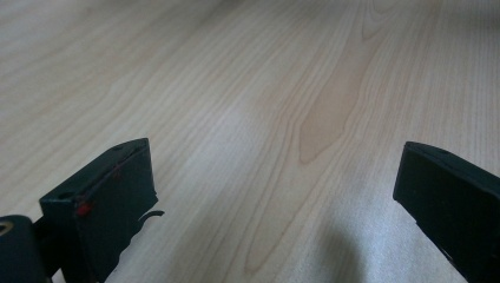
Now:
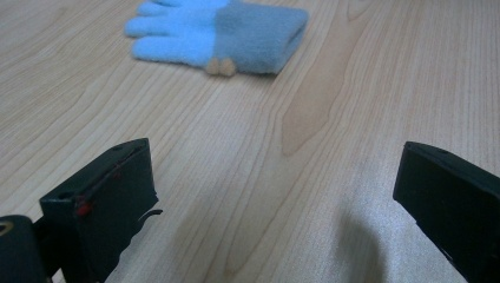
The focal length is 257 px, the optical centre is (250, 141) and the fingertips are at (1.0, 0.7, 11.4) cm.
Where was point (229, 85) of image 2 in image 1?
[249, 93]
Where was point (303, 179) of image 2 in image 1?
[320, 186]
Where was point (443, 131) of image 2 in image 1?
[452, 149]
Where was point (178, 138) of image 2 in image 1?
[200, 140]
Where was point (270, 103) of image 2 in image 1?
[289, 112]
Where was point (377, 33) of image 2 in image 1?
[390, 53]
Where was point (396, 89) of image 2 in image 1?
[408, 106]
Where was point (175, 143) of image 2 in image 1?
[197, 144]
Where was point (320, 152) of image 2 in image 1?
[335, 162]
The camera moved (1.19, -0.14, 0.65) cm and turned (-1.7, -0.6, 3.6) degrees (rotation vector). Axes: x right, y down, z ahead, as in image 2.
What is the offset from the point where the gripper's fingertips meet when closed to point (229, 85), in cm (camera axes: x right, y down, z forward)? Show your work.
Match in image 1: (249, 93)
Lens distortion: small
Without the rotation = (249, 93) rotated by (1.7, 0.6, -3.6) degrees = (248, 85)
Parallax in x = 248 - 229 = 19 px
Pixels from centre = 248 - 250 = -2 px
Depth = (focal length * move right - pixels from centre * move ahead) / parallax = (257 * 1.19 - (-2) * 0.65) / 19 = (305.83 - (-1.3)) / 19 = 307.13 / 19 = 16.2 cm
Right of the camera = (x - centre x) * depth / focal length = (229 - 250) * 16.2 / 257 = -1.3 cm
Down from the camera = (y - centre y) * depth / focal length = (85 - 141) * 16.2 / 257 = -3.5 cm
Offset = (right, down, depth) - fingertips = (-1.3, -3.5, 16.2) - (1.0, 0.7, 11.4) = (-2.3, -4.2, 4.8) cm
Would closing now pinch that exact spot? no
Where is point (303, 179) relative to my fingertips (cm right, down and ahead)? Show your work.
Match in image 1: (320, 186)
Lens distortion: small
Without the rotation = (320, 186) rotated by (1.7, 0.6, -3.6) degrees = (325, 174)
Parallax in x = 325 - 303 = 22 px
Pixels from centre = 325 - 250 = 75 px
Depth = (focal length * move right - pixels from centre * move ahead) / parallax = (257 * 1.19 - 75 * 0.65) / 22 = (305.83 - 48.75) / 22 = 257.08 / 22 = 11.7 cm
Right of the camera = (x - centre x) * depth / focal length = (303 - 250) * 11.7 / 257 = 2.4 cm
Down from the camera = (y - centre y) * depth / focal length = (179 - 141) * 11.7 / 257 = 1.7 cm
Offset = (right, down, depth) - fingertips = (2.4, 1.7, 11.7) - (1.0, 0.7, 11.4) = (1.4, 1.0, 0.3) cm
Would closing now pinch that exact spot? maybe
